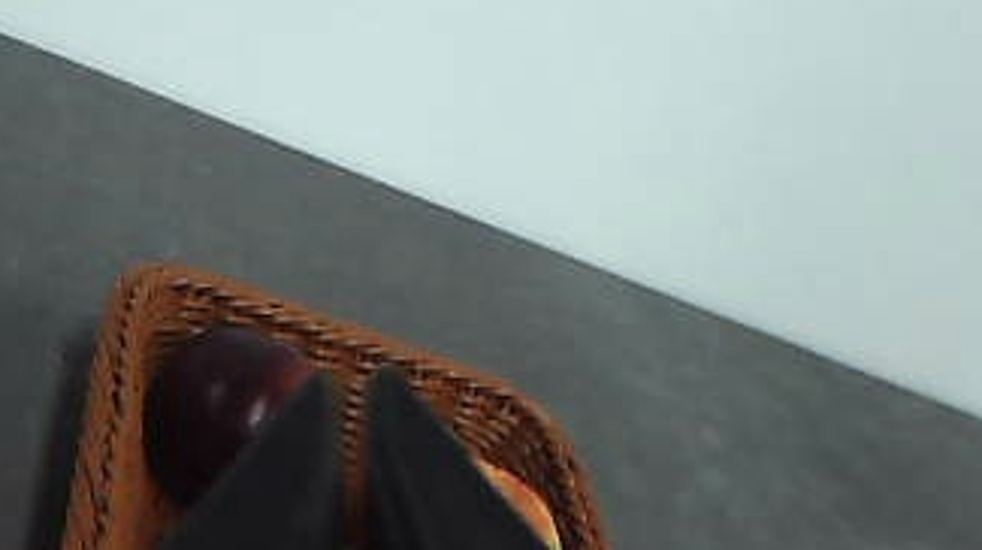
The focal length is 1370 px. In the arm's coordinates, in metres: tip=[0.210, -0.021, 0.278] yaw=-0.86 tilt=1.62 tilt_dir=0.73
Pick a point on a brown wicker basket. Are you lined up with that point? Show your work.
Brown wicker basket: at (122, 518)
Spot straight below the gripper: below the picture
Offset right in the picture: about 0.009 m
Offset up in the picture: about 0.234 m
Picture right, in the arm's axes = (cos(yaw), sin(yaw)) = (cos(-0.86), sin(-0.86)) = (0.652, -0.758)
Picture up, in the arm's axes = (-sin(yaw), cos(yaw)) = (0.758, 0.652)
Move = offset right * picture right + offset up * picture up = 0.009 * (0.652, -0.758) + 0.234 * (0.758, 0.652) = (0.183, 0.146) m
Goal = tip + move = (0.210, -0.021) + (0.183, 0.146) = (0.393, 0.125) m
Length of the move = sqrt(0.183^2 + 0.146^2) = 0.234 m
Lined up (within 0.02 m)? 0.234 >= 0.02, so no
